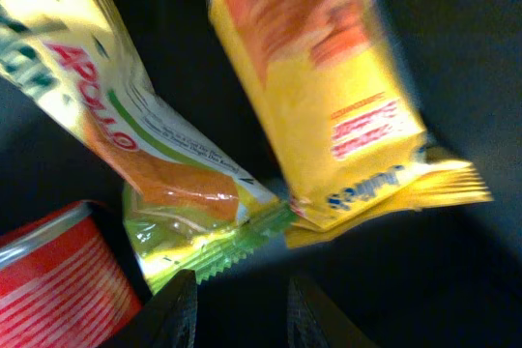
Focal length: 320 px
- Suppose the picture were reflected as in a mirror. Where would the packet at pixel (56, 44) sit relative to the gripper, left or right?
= right
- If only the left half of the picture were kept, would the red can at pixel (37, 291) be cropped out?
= no
